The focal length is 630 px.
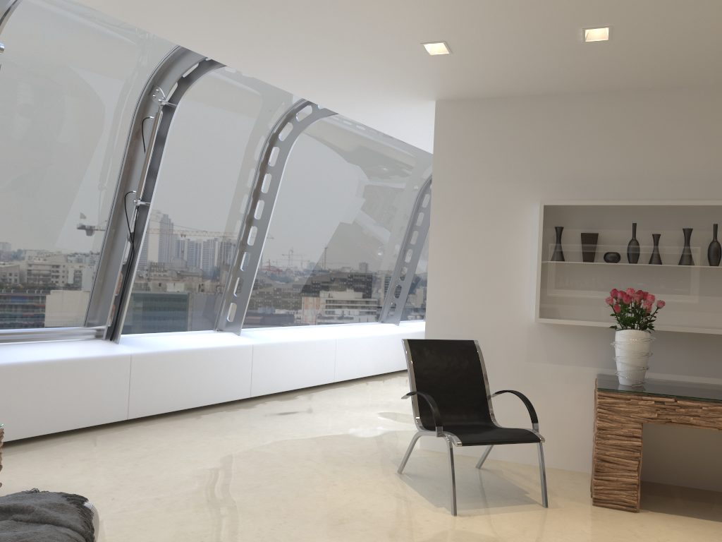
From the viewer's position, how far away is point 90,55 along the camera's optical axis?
4.82 m

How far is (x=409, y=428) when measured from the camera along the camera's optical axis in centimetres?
592

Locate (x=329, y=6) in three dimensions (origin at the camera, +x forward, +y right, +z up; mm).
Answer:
(3537, -178, 1494)

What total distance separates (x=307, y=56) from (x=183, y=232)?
8.48 ft

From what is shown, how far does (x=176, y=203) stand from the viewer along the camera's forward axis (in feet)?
19.8

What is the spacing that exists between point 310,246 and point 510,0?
4912 millimetres

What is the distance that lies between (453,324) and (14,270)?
140 inches

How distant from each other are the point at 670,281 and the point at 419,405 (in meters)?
1.97

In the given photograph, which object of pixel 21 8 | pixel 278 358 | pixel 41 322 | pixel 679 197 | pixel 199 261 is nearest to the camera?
pixel 21 8

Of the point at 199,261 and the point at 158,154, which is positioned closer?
the point at 158,154

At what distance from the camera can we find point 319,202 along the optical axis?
7769mm

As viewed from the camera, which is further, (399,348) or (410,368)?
(399,348)

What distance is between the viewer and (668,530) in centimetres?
363

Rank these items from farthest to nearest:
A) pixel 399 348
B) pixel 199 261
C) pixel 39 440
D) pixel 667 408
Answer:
1. pixel 399 348
2. pixel 199 261
3. pixel 39 440
4. pixel 667 408

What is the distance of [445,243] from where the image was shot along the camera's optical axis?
5.16m

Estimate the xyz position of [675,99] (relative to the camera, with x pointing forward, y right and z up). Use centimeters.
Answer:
(460, 232, 126)

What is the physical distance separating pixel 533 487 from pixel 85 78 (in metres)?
4.54

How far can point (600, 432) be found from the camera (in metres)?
3.98

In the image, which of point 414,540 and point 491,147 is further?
point 491,147

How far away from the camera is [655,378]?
458 centimetres

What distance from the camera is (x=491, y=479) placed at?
444 cm

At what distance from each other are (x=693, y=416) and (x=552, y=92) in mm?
2561

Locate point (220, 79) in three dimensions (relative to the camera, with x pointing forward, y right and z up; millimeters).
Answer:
(5689, -1280, 1742)
